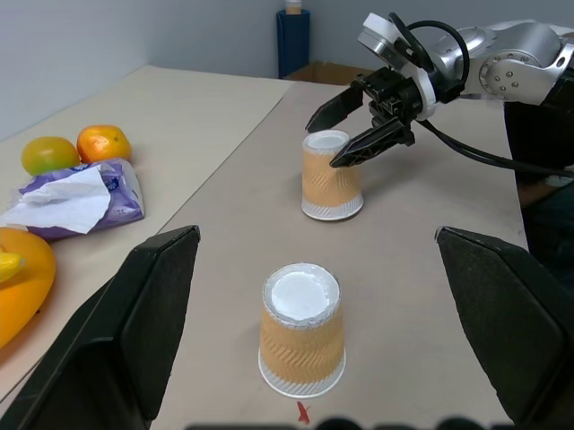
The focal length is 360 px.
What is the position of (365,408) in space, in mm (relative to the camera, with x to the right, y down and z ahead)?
(56, 135, 249)

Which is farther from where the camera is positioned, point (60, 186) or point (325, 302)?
point (60, 186)

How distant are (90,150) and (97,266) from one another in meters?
0.186

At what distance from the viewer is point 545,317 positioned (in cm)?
6.2

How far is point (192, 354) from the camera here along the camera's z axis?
0.286 m

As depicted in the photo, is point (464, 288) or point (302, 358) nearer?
point (464, 288)

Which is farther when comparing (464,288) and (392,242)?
(392,242)

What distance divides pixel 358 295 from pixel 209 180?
26.1cm

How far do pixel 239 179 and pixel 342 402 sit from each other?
310mm

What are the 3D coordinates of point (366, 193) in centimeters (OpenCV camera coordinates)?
(9.9, -3.2, 44.1)

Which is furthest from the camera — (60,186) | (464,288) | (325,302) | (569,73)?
(60,186)

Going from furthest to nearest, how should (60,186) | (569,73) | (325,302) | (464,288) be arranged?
(60,186)
(569,73)
(325,302)
(464,288)

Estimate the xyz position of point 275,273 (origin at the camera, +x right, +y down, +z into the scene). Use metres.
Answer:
(-0.008, 0.039, 0.249)

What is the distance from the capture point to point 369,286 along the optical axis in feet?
1.087

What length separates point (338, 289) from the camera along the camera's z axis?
0.234 meters

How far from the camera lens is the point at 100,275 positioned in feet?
1.167

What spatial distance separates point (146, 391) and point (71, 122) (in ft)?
2.385

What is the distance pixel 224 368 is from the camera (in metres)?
0.276

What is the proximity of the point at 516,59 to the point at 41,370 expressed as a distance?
402 mm

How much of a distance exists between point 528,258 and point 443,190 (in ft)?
1.292

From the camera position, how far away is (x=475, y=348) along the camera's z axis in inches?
3.33

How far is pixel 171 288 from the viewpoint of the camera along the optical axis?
0.080 meters

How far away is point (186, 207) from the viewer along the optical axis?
0.436 meters
